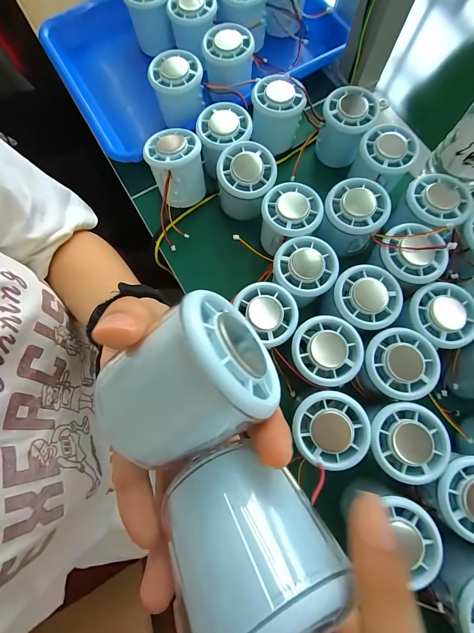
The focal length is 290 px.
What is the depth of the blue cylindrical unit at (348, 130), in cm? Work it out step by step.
Edge pixels: (363, 88), (324, 165)
Physical size ≈ 9.4 cm
Apparent size = √((363 − 324)² + (165 − 88)²) = 86 px
Depth = focal length × physical size ÷ apparent size = 290 × 9.4 ÷ 86 = 31.7 cm
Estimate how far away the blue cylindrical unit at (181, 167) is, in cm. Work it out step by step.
Edge pixels: (176, 128), (176, 208)
Physical size ≈ 8.3 cm
Apparent size = 208 − 128 = 80 px
Depth = focal length × physical size ÷ apparent size = 290 × 8.3 ÷ 80 = 30.1 cm
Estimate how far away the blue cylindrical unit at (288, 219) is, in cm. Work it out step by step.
Edge pixels: (274, 186), (274, 256)
Physical size ≈ 6.9 cm
Apparent size = 256 − 186 = 70 px
Depth = focal length × physical size ÷ apparent size = 290 × 6.9 ÷ 70 = 28.6 cm
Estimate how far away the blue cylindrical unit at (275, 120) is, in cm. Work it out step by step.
Edge pixels: (275, 74), (275, 156)
Physical size ≈ 8.9 cm
Apparent size = 156 − 74 = 82 px
Depth = focal length × physical size ÷ apparent size = 290 × 8.9 ÷ 82 = 31.5 cm
